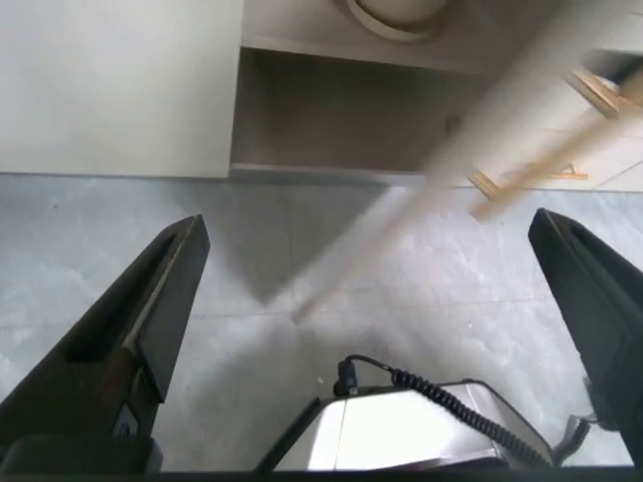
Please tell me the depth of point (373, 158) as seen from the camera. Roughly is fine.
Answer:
I'd say 77cm.
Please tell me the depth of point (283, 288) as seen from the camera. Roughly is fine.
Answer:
I'd say 80cm.
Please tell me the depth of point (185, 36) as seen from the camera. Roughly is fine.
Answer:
I'd say 43cm.
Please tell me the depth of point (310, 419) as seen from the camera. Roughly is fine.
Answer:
I'd say 53cm.
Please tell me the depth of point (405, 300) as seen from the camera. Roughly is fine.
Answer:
I'd say 85cm.
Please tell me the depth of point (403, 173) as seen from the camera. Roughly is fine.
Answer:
I'd say 77cm.
